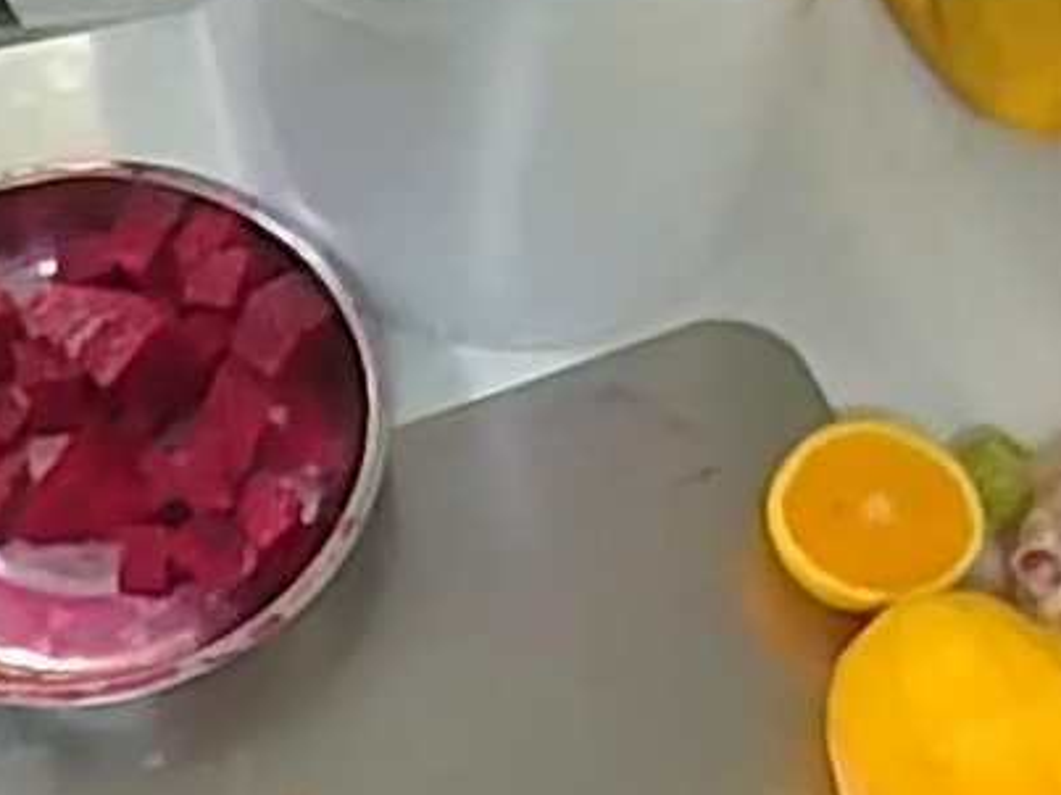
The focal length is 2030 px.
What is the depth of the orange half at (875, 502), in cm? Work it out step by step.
Edge pixels: (763, 514), (985, 515)
True size ≈ 6.8 cm
Size in the image = √((985 − 763)² + (515 − 514)²) = 222 px
Depth = focal length × true size ÷ size in the image = 2030 × 6.8 ÷ 222 = 62.2 cm
